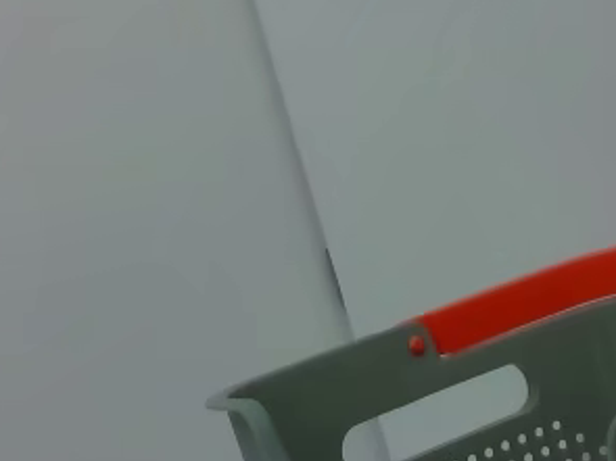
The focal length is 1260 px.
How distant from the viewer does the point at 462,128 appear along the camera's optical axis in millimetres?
788

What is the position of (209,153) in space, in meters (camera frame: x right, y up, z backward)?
(-0.072, 0.057, -0.935)

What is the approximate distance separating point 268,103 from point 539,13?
29.6 centimetres

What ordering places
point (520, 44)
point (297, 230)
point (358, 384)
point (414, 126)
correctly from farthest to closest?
point (297, 230) → point (414, 126) → point (520, 44) → point (358, 384)

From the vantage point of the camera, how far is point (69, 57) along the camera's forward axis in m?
0.898

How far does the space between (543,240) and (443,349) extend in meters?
0.152

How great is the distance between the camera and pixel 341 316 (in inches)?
38.19

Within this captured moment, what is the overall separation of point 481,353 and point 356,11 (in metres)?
0.308

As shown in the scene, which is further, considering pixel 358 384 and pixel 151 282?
pixel 151 282

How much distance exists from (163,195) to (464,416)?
0.268 m

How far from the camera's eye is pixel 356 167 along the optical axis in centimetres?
89.8

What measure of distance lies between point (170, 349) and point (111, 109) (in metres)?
0.177

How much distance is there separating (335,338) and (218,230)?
0.412 ft

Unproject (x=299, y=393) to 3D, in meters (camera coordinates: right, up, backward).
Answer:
(-0.004, -0.075, -0.581)

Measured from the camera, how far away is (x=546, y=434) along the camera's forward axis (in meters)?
0.638

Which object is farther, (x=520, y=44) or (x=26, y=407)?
(x=26, y=407)

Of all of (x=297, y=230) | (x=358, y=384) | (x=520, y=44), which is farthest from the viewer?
(x=297, y=230)

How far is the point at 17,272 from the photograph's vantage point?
0.869 metres

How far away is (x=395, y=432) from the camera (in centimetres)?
97.2

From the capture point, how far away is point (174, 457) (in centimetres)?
89.9

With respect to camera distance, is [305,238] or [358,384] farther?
[305,238]

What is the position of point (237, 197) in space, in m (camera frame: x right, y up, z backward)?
(-0.053, 0.025, -0.940)

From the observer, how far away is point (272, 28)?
3.092 feet
